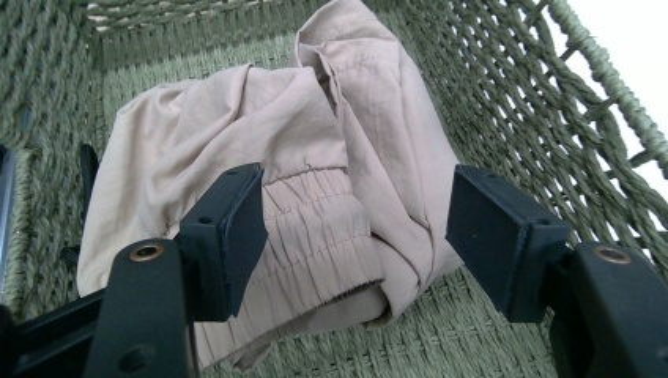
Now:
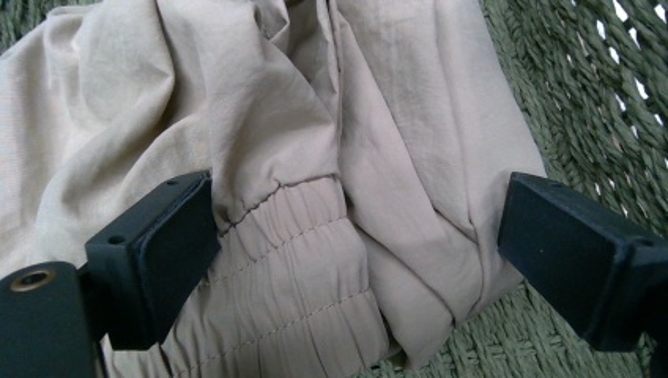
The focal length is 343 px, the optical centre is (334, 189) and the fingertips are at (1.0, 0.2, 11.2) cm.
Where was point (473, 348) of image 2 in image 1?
[435, 334]
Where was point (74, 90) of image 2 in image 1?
[168, 134]
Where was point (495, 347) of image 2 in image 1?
[450, 331]
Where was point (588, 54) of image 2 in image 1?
[490, 135]
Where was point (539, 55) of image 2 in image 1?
[463, 134]
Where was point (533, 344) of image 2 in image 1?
[474, 326]
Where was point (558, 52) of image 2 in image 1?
[474, 133]
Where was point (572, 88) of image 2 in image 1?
[484, 155]
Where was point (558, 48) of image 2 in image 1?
[474, 130]
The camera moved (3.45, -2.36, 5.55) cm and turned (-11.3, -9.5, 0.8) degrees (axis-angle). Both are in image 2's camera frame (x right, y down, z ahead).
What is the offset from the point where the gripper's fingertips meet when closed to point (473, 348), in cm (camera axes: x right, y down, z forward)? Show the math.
Same point in image 1: (435, 334)
Lens distortion: small
With the camera's turn undone = (435, 334) rotated by (11.3, 9.5, -0.8) degrees = (494, 264)
Disparity in y = 264 − 348 = -84 px
Pixels from centre = 264 − 189 = 75 px
Depth = (focal length × move down − pixels from centre × move ahead) / disparity = (343 × (-2.36) − 75 × 5.55) / (-84) = (-809.48 − 416.25) / (-84) = -1225.73 / (-84) = 14.6 cm
Right of the camera = (x − centre x) × depth / focal length = (473 − 334) × 14.6 / 343 = 5.9 cm
Down from the camera = (y − centre y) × depth / focal length = (348 − 189) × 14.6 / 343 = 6.8 cm
Offset = (right, down, depth) − fingertips = (5.9, 6.8, 14.6) − (1.0, 0.2, 11.2) = (4.9, 6.6, 3.4) cm
Would closing now pinch that exact spot? no
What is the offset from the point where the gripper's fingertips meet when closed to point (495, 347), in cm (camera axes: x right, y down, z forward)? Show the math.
Same point in image 1: (450, 331)
Lens distortion: small
With the camera's turn undone = (450, 331) rotated by (11.3, 9.5, -0.8) degrees = (510, 262)
Disparity in y = 262 − 347 = -85 px
Pixels from centre = 262 − 189 = 73 px
Depth = (focal length × move down − pixels from centre × move ahead) / disparity = (343 × (-2.36) − 73 × 5.55) / (-85) = (-809.48 − 405.15) / (-85) = -1214.63 / (-85) = 14.3 cm
Right of the camera = (x − centre x) × depth / focal length = (495 − 334) × 14.3 / 343 = 6.7 cm
Down from the camera = (y − centre y) × depth / focal length = (347 − 189) × 14.3 / 343 = 6.6 cm
Offset = (right, down, depth) − fingertips = (6.7, 6.6, 14.3) − (1.0, 0.2, 11.2) = (5.7, 6.4, 3.1) cm
Would closing now pinch that exact spot? no
